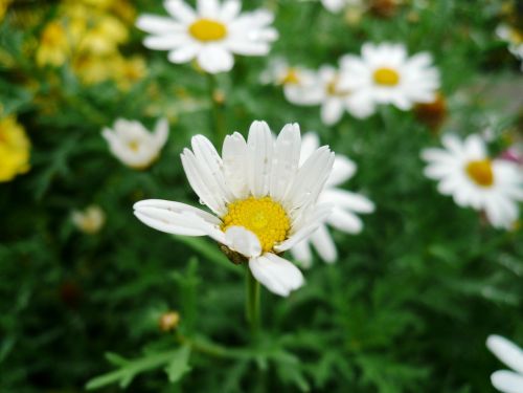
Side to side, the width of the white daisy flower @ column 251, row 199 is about 1.5 inches.
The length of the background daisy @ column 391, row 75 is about 1.4 inches.
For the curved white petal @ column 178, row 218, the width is 0.2 inches.
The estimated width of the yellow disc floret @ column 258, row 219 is 0.5 inches.
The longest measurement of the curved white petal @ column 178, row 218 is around 0.7 inches.
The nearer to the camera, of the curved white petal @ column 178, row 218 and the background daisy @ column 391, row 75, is the curved white petal.
